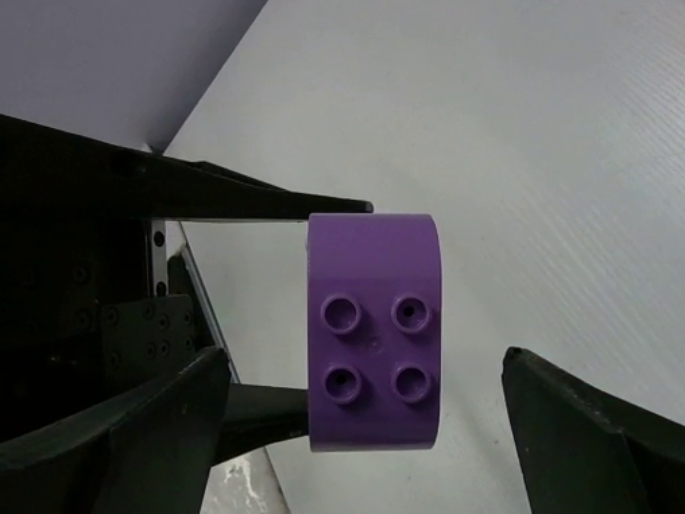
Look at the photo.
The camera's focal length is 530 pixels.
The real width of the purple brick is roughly 31 mm.
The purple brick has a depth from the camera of 126 mm.
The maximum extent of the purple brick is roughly 58 mm.
